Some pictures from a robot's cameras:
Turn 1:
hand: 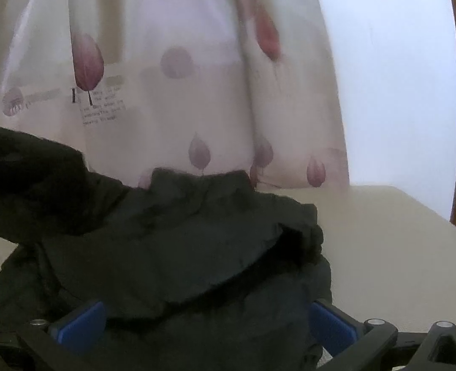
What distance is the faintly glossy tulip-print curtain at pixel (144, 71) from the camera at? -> 69.6 cm
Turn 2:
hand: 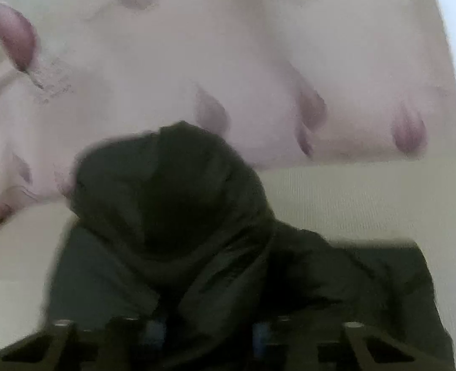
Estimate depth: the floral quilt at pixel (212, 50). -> 43.0 cm
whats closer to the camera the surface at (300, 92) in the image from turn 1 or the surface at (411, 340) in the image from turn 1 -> The surface at (411, 340) in the image from turn 1
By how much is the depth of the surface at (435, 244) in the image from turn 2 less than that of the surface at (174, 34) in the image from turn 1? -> 41.4 cm
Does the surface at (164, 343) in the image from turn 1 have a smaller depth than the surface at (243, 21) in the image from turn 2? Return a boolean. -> True
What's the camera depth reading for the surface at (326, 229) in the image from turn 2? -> 33.3 cm
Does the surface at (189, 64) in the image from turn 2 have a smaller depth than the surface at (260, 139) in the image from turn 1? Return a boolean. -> True
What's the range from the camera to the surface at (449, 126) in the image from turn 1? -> 78.3 cm
